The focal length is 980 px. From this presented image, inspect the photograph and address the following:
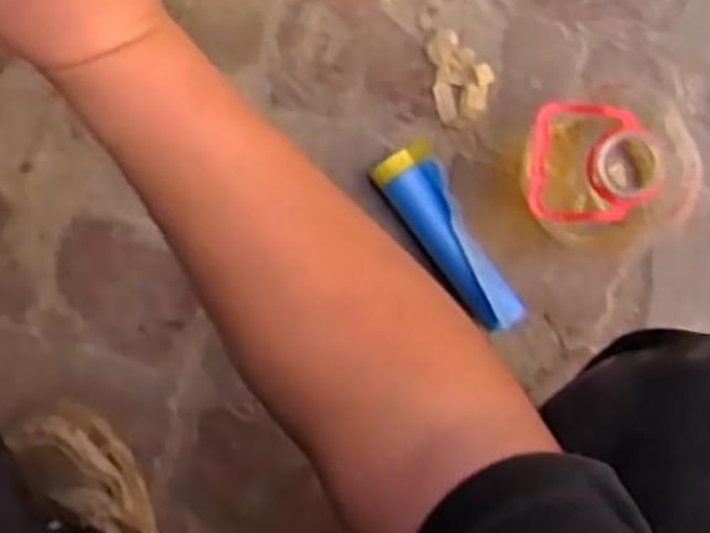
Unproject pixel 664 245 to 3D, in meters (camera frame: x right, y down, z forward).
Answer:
(0.252, -0.017, 0.774)

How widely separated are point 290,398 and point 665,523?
15.9 cm

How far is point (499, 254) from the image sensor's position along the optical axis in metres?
0.794

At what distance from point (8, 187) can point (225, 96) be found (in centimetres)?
48.0

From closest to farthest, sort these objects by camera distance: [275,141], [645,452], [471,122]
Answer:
[645,452]
[275,141]
[471,122]

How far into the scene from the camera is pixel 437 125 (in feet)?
2.587

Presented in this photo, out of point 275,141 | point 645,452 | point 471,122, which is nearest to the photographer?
point 645,452

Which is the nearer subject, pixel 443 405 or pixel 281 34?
pixel 443 405

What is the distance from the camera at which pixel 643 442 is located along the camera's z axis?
388 mm

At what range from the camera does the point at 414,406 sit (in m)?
0.387

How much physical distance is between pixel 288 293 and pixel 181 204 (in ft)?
0.198

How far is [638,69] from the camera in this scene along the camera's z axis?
734 millimetres

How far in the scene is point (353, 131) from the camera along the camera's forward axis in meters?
0.800

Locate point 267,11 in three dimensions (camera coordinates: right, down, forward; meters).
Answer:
(-0.071, -0.208, 0.799)

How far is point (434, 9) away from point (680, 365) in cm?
45.5

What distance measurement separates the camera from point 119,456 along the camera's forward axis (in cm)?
82.3

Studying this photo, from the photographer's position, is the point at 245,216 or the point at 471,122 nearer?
the point at 245,216

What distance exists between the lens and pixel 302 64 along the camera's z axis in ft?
2.615

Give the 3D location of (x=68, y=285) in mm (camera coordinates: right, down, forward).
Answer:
(-241, 15, 852)

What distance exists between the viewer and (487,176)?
78.6 centimetres

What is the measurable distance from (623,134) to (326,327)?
0.180m

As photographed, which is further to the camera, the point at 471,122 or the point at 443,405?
the point at 471,122

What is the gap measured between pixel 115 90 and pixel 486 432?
20.8 centimetres
